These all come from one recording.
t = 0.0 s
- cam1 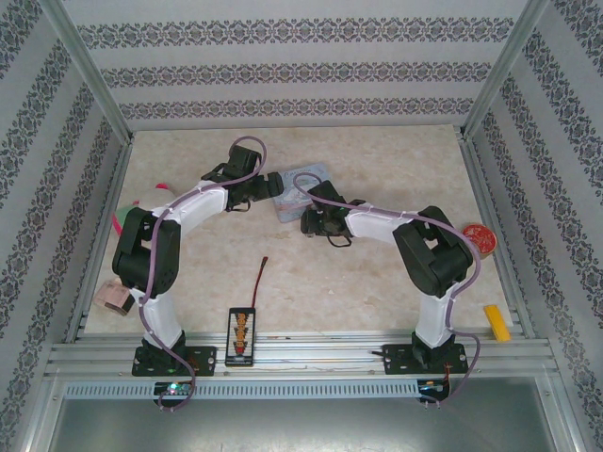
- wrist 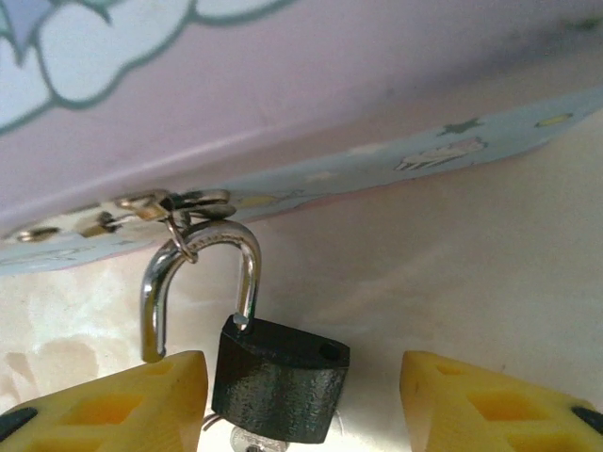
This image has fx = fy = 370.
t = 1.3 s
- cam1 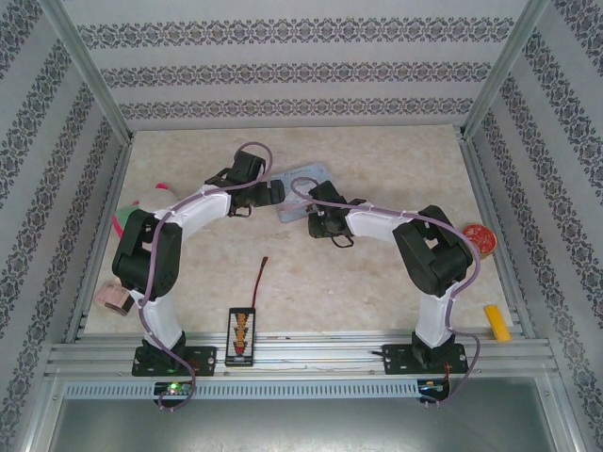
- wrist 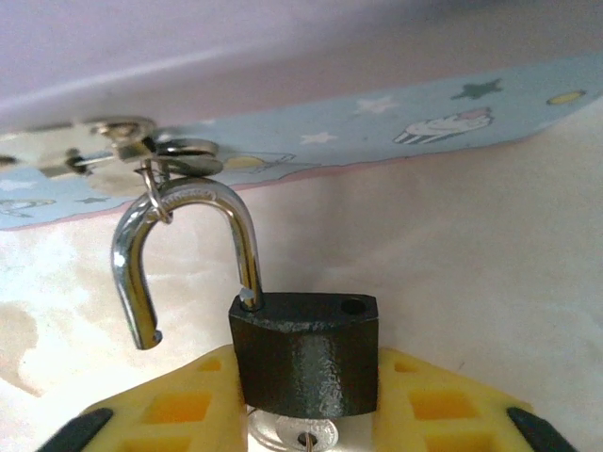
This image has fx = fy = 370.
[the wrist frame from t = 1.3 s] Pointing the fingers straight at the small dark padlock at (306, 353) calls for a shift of 0.0 in to the right and 0.6 in up.
